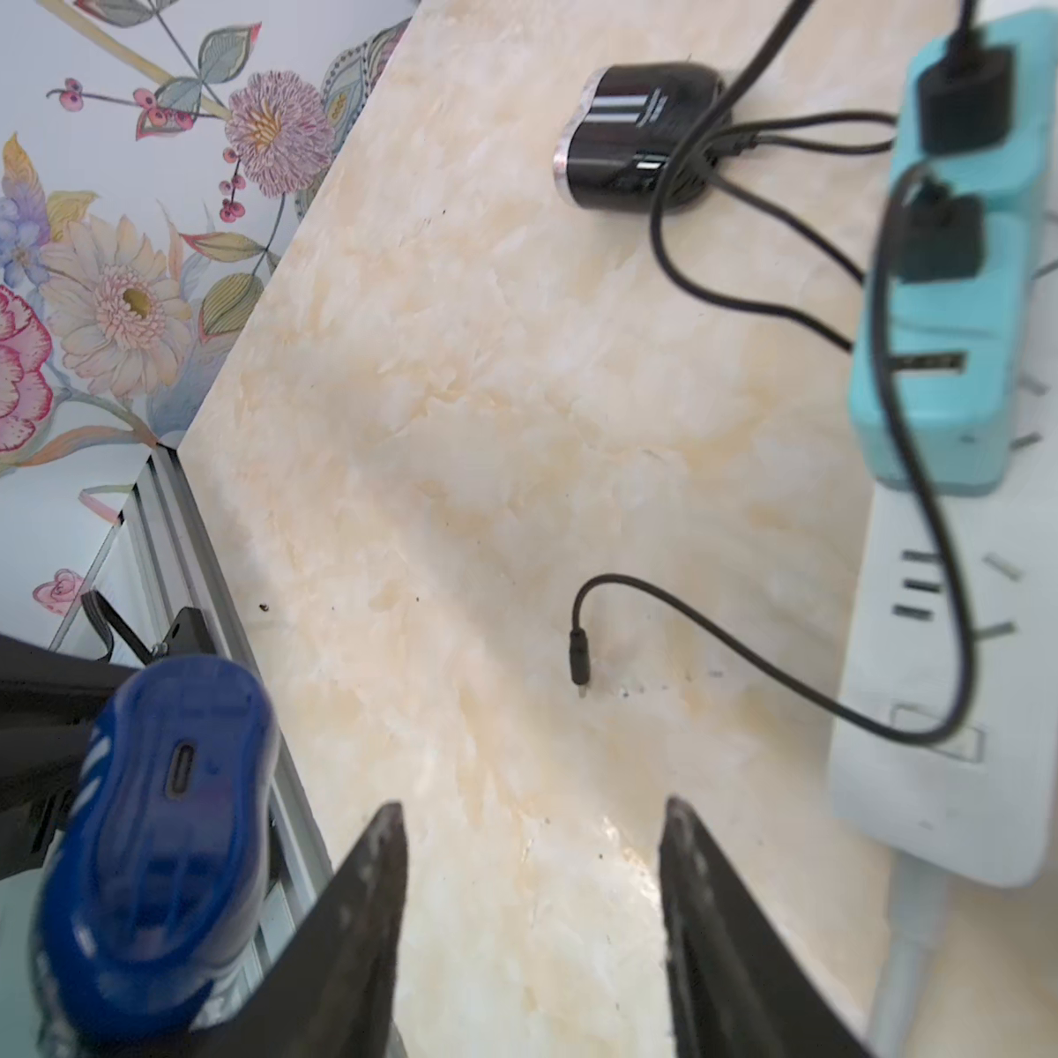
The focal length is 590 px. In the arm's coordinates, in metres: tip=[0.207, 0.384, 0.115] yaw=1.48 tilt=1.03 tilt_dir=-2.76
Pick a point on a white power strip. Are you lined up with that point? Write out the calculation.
White power strip: pixel (953, 802)
Where the gripper would land if lowered vertically: (748, 817)
Gap right in the picture ≈ 0.053 m
Gap up in the picture ≈ 0.005 m
Picture right, in the arm's axes = (cos(yaw), sin(yaw)) = (cos(1.48), sin(1.48)) = (0.091, 0.996)
Picture up, in the arm's axes = (-sin(yaw), cos(yaw)) = (-0.996, 0.091)
Move = gap right · picture right + gap up · picture up = 0.053 · (0.091, 0.996) + 0.005 · (-0.996, 0.091) = (0.000, 0.053) m
Target = tip + move = (0.207, 0.384) + (0.000, 0.053) = (0.207, 0.437) m
Distance to move = √(0.000² + 0.053²) = 0.053 m
Lined up (within 0.02 m)? 0.053 ≥ 0.02, so no
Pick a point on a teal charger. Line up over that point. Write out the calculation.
Teal charger: pixel (959, 321)
Where the gripper would land if lowered vertically: (748, 817)
Gap right in the picture ≈ 0.074 m
Gap up in the picture ≈ 0.084 m
Picture right, in the arm's axes = (cos(yaw), sin(yaw)) = (cos(1.48), sin(1.48)) = (0.091, 0.996)
Picture up, in the arm's axes = (-sin(yaw), cos(yaw)) = (-0.996, 0.091)
Move = gap right · picture right + gap up · picture up = 0.074 · (0.091, 0.996) + 0.084 · (-0.996, 0.091) = (-0.077, 0.081) m
Target = tip + move = (0.207, 0.384) + (-0.077, 0.081) = (0.130, 0.465) m
Distance to move = √((-0.077)² + 0.081²) = 0.112 m
Lined up before moving (within 0.02 m)? 0.112 ≥ 0.02, so no
